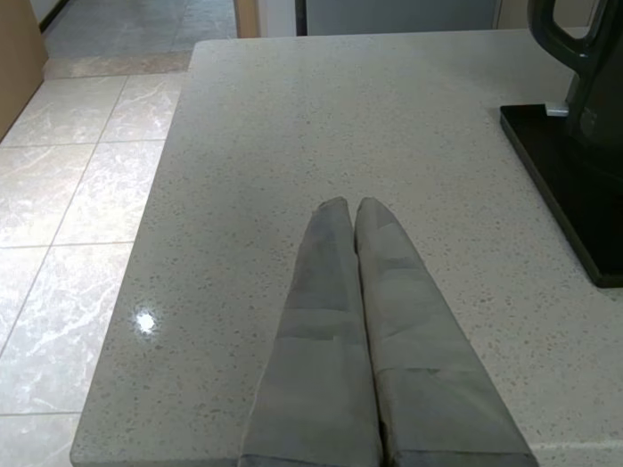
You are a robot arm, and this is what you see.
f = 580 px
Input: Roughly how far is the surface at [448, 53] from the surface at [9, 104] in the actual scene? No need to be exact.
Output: 2.44m.
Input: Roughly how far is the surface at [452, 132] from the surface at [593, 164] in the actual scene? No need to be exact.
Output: 0.14m.
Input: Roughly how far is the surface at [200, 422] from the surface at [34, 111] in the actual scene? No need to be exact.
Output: 2.76m.
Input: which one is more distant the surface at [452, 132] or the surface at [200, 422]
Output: The surface at [452, 132].
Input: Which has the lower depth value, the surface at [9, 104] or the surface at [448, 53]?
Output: The surface at [448, 53].
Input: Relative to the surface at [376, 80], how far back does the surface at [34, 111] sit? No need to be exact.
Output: 2.02m.
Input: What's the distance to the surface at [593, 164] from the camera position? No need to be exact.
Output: 0.52m.
